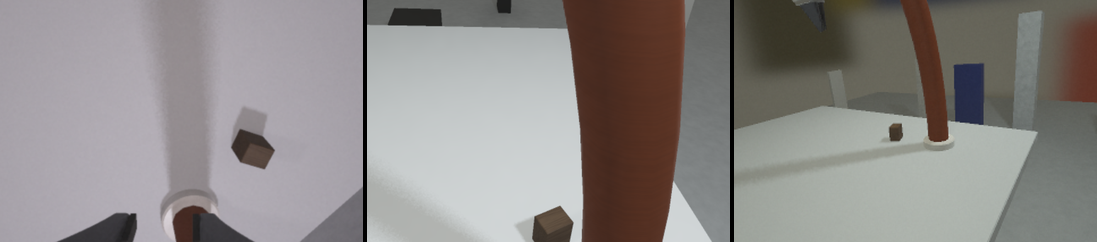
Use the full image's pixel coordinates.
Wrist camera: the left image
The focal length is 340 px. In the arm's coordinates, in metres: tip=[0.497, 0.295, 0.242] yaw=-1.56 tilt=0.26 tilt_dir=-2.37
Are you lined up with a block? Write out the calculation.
Block: at (252, 149)
Going straight down, the gripper lands at: (136, 54)
Offset right in the image ≈ 0.141 m
Offset up in the image ≈ -0.119 m
Image right, in the arm's axes = (cos(yaw), sin(yaw)) = (cos(-1.56), sin(-1.56)) = (0.011, -1.000)
Image up, in the arm's axes = (-sin(yaw), cos(yaw)) = (1.000, 0.011)
Move = offset right · image right + offset up · image up = 0.141 · (0.011, -1.000) + (-0.119) · (1.000, 0.011) = (-0.117, -0.142) m
New position = tip + move = (0.497, 0.295) + (-0.117, -0.142) = (0.380, 0.153) m
Length of the move = √((-0.117)² + (-0.142)²) = 0.184 m
Lined up (within 0.02 m)? 0.184 ≥ 0.02, so no
